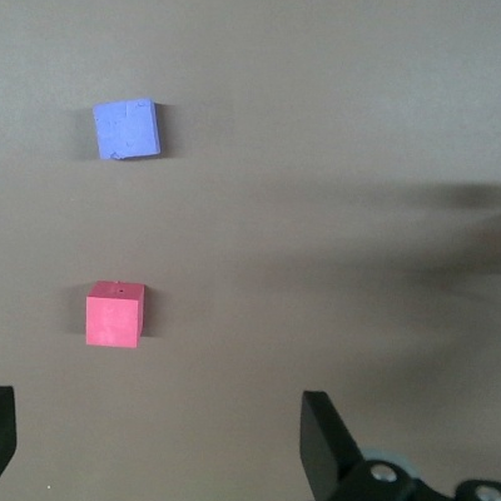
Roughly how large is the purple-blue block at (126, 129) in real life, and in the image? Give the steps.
Real size ≈ 6.4 cm
Edge pixels: (96, 133), (156, 126)
Apparent size = sqrt((156 - 96)^2 + (133 - 126)^2) = 60 px
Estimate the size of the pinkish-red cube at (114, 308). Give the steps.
Real size ≈ 7.7 cm
Edge pixels: (112, 346), (116, 282)
Apparent size = sqrt((116 - 112)^2 + (346 - 282)^2) = 64 px
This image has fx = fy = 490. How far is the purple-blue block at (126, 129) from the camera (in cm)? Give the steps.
Depth = focal length * real size / apparent size = 490 * 6.4 / 60 = 52.3 cm
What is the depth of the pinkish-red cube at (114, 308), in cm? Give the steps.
Depth = focal length * real size / apparent size = 490 * 7.7 / 64 = 59.0 cm
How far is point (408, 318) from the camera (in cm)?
61.2
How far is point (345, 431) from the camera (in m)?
0.124
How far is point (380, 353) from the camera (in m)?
0.622
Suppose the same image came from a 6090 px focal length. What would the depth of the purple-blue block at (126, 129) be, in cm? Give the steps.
Depth = focal length * real size / apparent size = 6090 * 6.4 / 60 = 649.6 cm
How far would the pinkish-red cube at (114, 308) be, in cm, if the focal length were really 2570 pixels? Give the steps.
Depth = focal length * real size / apparent size = 2570 * 7.7 / 64 = 309.2 cm
